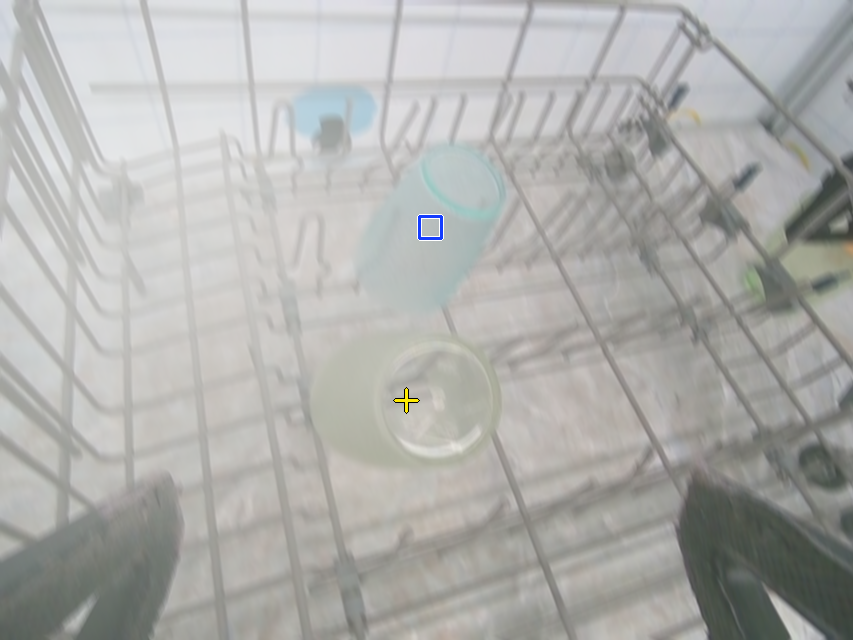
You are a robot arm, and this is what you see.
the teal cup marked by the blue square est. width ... 0.07 metres
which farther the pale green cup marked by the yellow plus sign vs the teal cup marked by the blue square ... the teal cup
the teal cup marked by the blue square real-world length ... 0.12 metres
